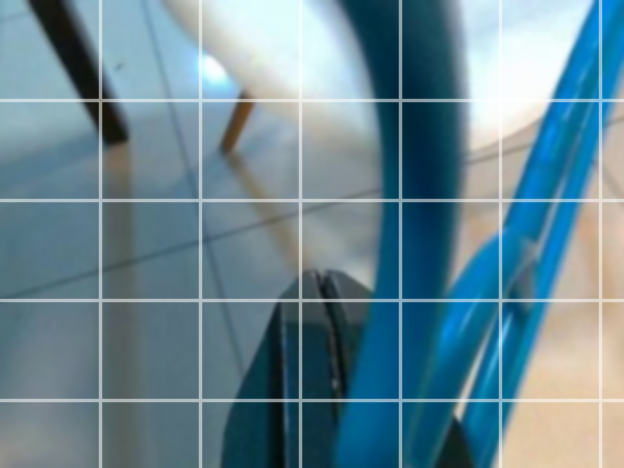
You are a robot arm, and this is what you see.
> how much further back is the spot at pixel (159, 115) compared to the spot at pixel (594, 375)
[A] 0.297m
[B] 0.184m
[B] 0.184m
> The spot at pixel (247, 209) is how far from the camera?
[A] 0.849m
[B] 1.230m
[A] 0.849m
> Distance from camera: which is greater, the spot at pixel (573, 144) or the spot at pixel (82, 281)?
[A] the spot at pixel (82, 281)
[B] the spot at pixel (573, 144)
[A] the spot at pixel (82, 281)
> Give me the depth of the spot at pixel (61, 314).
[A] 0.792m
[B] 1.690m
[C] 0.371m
[A] 0.792m
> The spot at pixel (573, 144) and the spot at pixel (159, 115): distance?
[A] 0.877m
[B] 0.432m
[A] 0.877m
